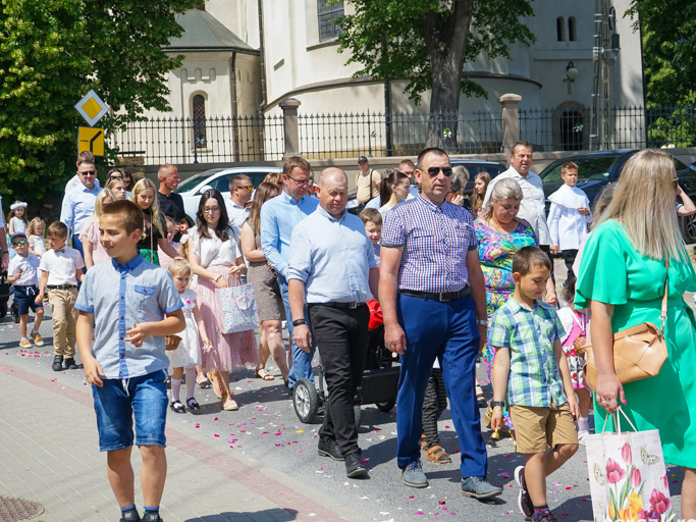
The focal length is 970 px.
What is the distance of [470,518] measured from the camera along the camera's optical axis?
5504mm

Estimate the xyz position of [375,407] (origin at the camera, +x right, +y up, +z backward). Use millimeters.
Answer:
(244, -1301, -8613)

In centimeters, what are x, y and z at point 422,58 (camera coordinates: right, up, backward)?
(252, 685, -3269)

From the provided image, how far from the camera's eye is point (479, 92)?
34.7 m

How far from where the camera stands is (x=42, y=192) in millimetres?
26033

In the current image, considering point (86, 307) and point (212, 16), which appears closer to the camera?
point (86, 307)

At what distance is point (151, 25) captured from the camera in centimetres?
2682

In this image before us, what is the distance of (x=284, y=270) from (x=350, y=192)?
1555cm

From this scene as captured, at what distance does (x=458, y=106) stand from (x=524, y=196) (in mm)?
21441

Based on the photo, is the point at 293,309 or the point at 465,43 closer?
the point at 293,309

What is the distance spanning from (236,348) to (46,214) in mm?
19542

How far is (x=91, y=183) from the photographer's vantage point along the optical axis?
10257 mm

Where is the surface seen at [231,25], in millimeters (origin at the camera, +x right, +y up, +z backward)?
(-5882, 11891, -48695)

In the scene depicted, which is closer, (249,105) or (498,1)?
(498,1)

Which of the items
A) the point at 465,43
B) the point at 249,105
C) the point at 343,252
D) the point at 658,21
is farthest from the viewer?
the point at 249,105

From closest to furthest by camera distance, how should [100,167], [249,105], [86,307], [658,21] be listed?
[86,307] → [100,167] → [658,21] → [249,105]

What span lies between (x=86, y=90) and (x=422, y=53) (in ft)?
39.5

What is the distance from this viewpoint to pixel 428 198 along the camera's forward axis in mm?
6102

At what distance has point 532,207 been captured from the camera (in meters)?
9.84

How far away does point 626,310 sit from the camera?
169 inches

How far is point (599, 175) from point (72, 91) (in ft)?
45.1

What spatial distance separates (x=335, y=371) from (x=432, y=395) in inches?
31.6

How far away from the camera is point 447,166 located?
6012 millimetres
